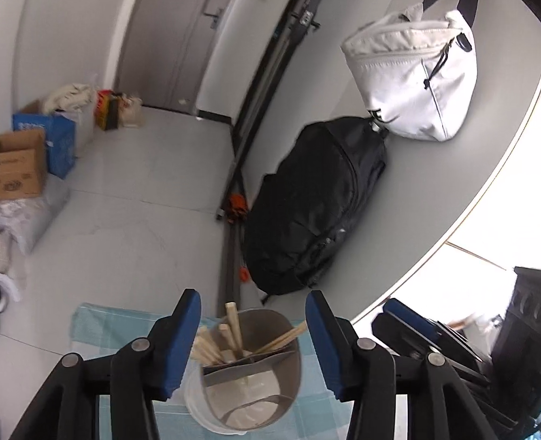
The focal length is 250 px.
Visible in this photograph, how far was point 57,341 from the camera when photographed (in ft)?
1.583

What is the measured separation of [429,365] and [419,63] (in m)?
0.358

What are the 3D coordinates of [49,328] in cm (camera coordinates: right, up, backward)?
(-68.4, -32.8, -49.2)

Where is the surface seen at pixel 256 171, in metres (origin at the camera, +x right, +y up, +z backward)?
(-0.074, 0.259, -1.312)

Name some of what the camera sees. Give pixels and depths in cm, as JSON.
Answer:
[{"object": "checked table", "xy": [119, 324], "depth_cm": 29.7}, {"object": "holder", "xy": [285, 395], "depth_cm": 22.9}]

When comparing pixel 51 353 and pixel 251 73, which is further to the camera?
pixel 251 73

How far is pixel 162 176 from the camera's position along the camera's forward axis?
4.280 feet

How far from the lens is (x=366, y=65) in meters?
0.303

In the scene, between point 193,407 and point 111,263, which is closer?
point 193,407

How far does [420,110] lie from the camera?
0.326 m

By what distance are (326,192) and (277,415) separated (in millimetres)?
372

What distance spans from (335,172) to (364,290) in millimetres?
251

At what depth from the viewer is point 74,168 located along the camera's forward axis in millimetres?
1028

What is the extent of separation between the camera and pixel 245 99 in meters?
2.011

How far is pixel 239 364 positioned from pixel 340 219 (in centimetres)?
33.6

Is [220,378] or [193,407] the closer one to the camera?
[220,378]

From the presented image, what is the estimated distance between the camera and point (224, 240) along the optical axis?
1130 millimetres

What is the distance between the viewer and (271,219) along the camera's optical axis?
0.593 metres
